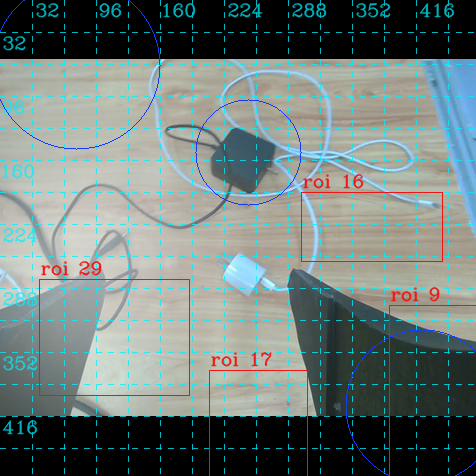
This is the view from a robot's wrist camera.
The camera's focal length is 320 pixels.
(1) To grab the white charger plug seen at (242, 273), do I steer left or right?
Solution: right
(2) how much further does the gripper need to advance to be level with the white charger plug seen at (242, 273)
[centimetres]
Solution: approx. 10.1 cm
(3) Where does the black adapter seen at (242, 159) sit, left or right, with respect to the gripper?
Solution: right
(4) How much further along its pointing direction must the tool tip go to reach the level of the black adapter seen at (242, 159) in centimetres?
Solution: approx. 24.0 cm
